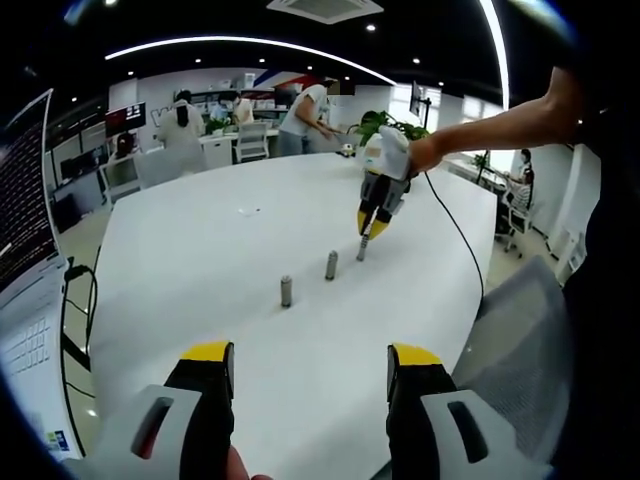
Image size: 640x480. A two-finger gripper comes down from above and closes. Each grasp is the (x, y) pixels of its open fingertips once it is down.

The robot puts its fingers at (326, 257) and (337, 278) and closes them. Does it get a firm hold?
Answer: Yes

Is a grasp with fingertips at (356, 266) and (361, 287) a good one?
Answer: No

